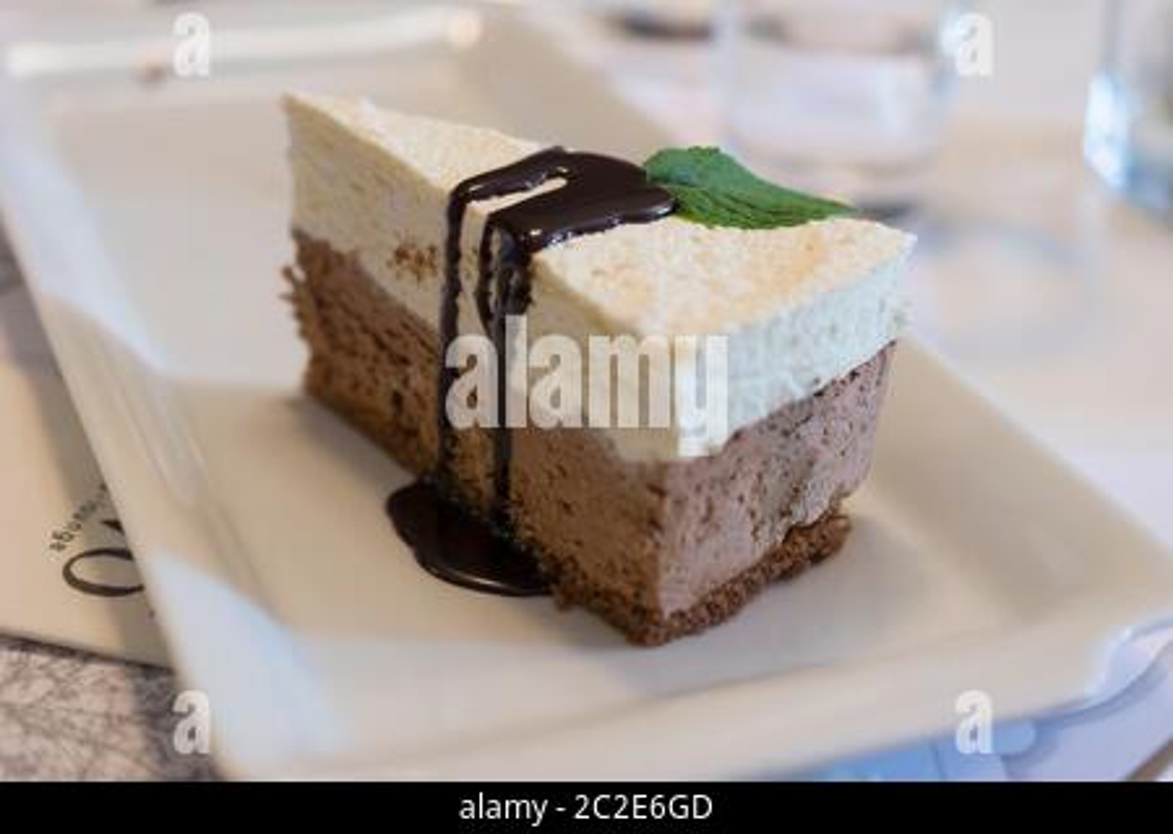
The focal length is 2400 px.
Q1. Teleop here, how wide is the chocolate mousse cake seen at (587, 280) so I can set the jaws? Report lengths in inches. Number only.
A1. 3

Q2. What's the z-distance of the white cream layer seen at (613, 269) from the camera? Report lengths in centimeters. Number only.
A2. 33

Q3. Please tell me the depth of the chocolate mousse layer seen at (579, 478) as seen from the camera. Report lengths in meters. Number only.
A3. 0.34

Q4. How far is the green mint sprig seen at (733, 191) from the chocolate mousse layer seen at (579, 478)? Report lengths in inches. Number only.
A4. 2

